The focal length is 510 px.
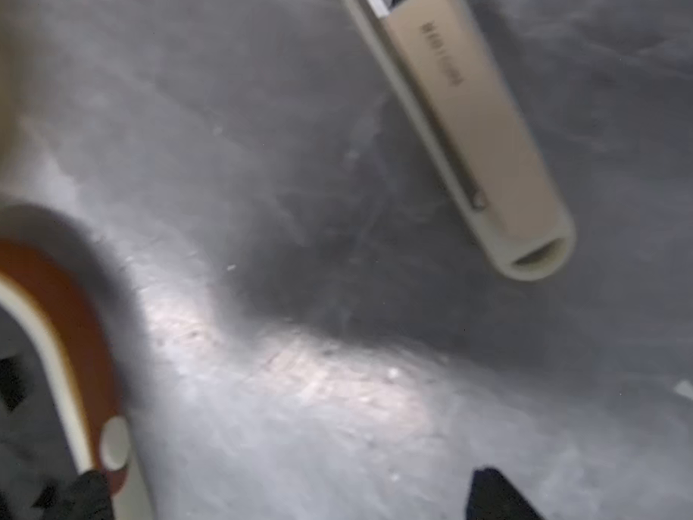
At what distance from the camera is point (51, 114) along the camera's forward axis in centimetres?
11.1

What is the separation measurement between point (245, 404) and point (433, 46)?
0.10m

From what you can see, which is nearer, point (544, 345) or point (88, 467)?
point (88, 467)

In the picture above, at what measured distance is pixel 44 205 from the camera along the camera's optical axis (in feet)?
0.38

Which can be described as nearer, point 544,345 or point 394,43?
point 394,43

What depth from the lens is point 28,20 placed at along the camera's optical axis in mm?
104

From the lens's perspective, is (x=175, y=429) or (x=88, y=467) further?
(x=175, y=429)

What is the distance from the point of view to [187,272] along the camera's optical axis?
126 millimetres

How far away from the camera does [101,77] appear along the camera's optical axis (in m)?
0.11

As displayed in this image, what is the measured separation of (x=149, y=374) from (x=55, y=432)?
0.085 ft

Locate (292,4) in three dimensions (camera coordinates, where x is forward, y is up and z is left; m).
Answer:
(0.111, 0.054, 0.012)

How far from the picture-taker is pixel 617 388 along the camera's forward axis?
0.465 ft

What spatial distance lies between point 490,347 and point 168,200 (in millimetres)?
87

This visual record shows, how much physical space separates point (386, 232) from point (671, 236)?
2.51 inches

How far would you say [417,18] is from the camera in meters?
0.11

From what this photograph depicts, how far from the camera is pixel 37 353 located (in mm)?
113

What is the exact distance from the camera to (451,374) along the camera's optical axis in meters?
0.14

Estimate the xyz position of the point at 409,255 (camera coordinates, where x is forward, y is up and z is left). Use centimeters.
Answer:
(12.9, 0.2, -1.4)

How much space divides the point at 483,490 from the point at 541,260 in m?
0.05

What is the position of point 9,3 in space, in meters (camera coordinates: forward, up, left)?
(0.103, 0.055, 0.078)

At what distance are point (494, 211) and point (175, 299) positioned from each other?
0.08 m
